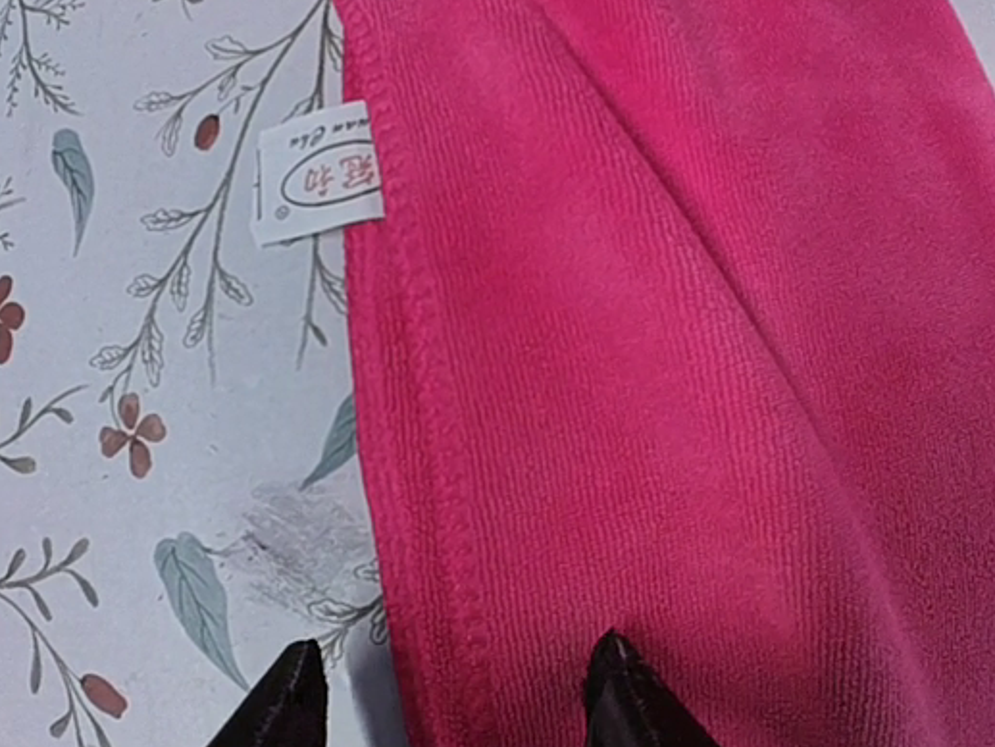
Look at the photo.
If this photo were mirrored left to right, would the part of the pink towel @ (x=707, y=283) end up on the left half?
yes

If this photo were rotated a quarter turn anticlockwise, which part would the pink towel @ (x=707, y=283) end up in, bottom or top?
top

